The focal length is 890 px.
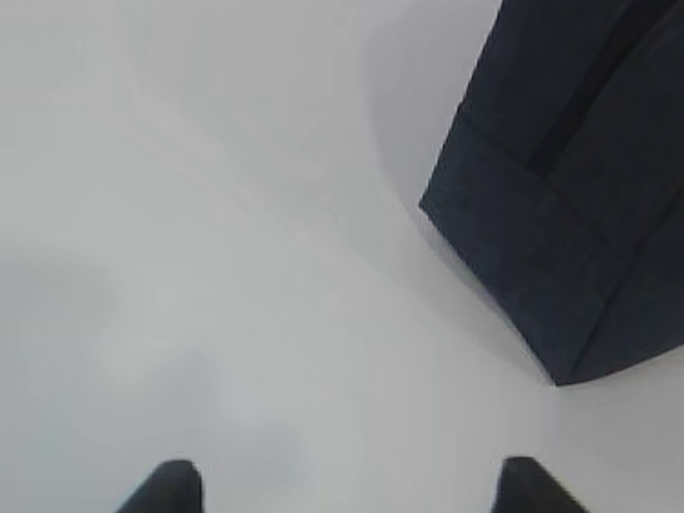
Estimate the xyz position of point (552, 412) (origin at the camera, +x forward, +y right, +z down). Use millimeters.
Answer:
(373, 88, 65)

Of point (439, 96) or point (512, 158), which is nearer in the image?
point (512, 158)

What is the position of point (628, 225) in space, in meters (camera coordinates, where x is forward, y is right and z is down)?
(0.322, 0.102, -0.011)

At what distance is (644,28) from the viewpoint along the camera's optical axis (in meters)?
0.282

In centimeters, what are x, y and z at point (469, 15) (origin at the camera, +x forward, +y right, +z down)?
(55.6, 7.8, -14.8)

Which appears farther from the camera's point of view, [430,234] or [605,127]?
[430,234]

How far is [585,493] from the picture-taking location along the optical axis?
34.9 cm

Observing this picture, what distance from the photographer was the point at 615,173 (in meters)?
0.315

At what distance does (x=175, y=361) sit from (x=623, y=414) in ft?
0.625

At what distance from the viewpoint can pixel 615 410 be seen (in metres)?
0.375

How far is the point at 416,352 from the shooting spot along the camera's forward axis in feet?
1.280

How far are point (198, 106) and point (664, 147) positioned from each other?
0.893ft

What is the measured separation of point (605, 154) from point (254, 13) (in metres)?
0.298

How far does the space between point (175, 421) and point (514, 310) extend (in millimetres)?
154

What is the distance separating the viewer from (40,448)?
352 mm

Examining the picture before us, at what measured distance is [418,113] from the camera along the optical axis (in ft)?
1.624

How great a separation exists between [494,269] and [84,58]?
0.273m

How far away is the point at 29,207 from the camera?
436mm

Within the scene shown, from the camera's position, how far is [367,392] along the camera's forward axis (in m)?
0.375

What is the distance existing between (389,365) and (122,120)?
20.6 centimetres

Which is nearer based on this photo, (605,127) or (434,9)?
(605,127)
